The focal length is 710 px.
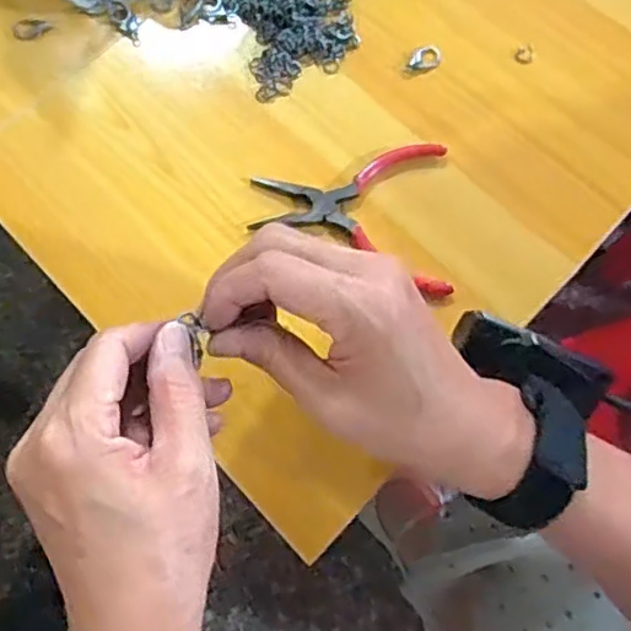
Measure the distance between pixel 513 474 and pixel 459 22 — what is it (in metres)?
0.30

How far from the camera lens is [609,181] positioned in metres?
0.44

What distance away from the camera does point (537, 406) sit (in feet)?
1.04

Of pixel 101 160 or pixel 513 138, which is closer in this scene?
pixel 101 160

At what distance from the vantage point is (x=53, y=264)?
382 mm

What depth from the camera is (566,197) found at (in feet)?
1.42

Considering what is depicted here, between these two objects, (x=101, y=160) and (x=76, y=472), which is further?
(x=101, y=160)

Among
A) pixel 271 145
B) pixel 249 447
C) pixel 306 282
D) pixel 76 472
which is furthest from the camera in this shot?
pixel 271 145

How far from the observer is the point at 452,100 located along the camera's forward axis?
44.0 cm

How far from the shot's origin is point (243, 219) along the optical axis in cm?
39.8

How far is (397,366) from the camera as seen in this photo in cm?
27.9

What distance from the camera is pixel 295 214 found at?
40.0cm

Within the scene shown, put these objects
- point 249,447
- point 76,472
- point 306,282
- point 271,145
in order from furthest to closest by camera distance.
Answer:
point 271,145, point 249,447, point 306,282, point 76,472

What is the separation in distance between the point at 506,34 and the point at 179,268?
26.3cm

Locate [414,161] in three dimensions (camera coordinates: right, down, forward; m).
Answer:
(0.056, -0.092, 0.421)

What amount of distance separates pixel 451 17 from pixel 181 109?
0.19 m

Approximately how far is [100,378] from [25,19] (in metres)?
0.29

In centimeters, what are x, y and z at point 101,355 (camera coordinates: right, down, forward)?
(-8.3, 1.4, 26.9)

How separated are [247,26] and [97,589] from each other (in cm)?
33.6

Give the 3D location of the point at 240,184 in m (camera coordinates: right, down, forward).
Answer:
(-0.045, -0.077, 0.406)

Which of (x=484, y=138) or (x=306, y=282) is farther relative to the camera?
(x=484, y=138)

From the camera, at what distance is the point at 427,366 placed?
0.944ft

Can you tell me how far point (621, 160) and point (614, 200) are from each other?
0.03m
